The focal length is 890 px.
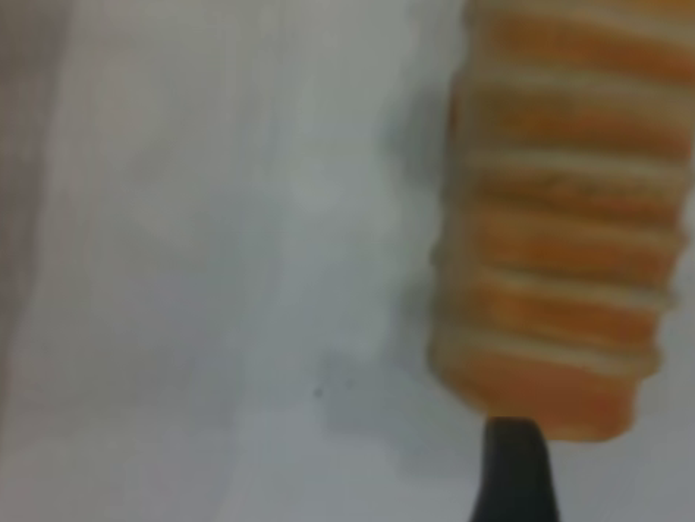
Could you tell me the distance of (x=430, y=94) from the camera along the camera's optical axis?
250 millimetres

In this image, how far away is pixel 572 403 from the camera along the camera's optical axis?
216 millimetres

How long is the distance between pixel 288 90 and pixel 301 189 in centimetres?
2.8

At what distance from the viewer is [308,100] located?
0.821 feet

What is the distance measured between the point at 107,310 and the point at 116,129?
0.050m

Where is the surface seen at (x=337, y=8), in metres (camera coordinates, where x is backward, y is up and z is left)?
(-0.249, 0.070, 0.003)

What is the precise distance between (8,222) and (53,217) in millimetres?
12

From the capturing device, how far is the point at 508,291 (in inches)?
8.36

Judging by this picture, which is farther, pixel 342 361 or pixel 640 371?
pixel 342 361

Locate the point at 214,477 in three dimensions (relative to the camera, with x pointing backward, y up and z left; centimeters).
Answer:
(-25.6, -6.1, 3.8)

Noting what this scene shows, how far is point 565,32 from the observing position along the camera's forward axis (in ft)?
0.692

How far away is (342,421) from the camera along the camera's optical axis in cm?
25.5

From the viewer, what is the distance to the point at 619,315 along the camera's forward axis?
0.699 feet

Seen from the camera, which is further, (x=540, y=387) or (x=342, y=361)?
(x=342, y=361)

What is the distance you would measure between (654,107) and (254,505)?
15.3 centimetres

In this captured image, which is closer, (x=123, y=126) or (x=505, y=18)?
(x=505, y=18)

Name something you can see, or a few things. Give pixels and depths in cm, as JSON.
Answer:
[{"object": "bread", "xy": [571, 181], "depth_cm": 21.0}]

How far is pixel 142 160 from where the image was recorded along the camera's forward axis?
0.825ft
